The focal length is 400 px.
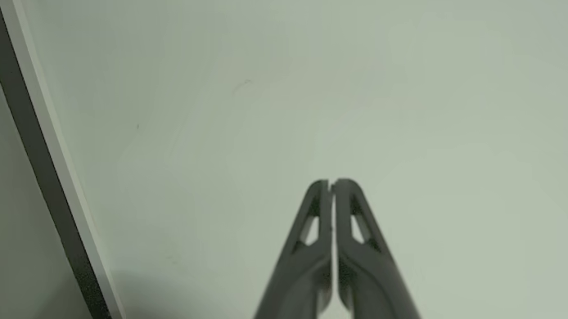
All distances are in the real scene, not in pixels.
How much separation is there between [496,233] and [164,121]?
1.970 feet

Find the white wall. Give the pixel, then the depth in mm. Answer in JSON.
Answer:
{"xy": [454, 53], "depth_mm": 545}

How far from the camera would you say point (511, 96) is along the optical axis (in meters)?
0.565

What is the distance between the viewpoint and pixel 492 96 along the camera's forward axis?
56.8 cm

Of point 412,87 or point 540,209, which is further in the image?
point 540,209

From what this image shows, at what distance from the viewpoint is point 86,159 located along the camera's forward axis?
69.5 centimetres

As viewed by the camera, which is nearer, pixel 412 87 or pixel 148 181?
pixel 412 87

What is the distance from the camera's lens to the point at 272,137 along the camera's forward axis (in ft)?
2.094

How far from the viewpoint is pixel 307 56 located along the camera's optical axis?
57.1cm

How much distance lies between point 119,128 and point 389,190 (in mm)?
453

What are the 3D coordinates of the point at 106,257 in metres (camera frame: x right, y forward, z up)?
(-0.339, 0.798, -0.189)

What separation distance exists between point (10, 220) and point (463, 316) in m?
0.842

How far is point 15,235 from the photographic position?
2.203ft

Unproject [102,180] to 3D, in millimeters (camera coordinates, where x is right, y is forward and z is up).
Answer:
(-309, 713, -36)

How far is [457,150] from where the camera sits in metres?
0.615

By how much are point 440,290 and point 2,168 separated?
2.585 feet

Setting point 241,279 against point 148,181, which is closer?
point 148,181

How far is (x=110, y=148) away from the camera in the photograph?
68.0cm
